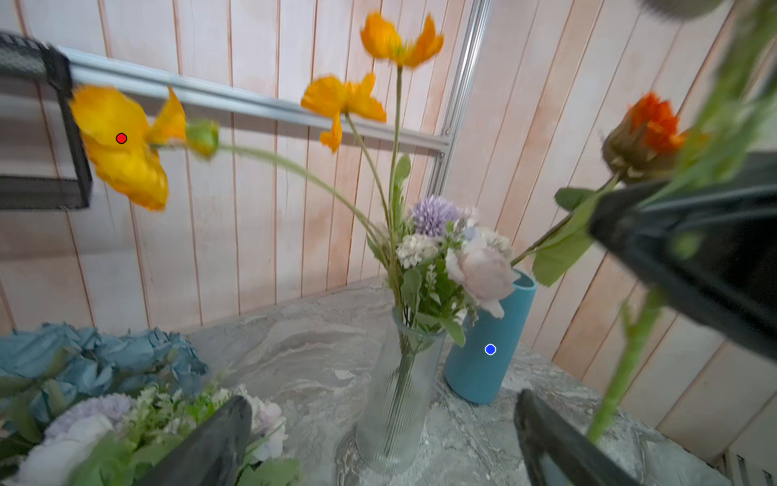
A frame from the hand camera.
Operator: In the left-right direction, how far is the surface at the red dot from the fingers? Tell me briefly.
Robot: Looks like 5.9 inches left.
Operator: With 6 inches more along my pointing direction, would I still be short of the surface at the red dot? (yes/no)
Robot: no
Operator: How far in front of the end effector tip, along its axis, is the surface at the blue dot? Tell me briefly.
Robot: About 10.0 inches.
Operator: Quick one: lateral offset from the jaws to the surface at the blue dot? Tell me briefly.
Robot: Roughly 7.0 inches right.
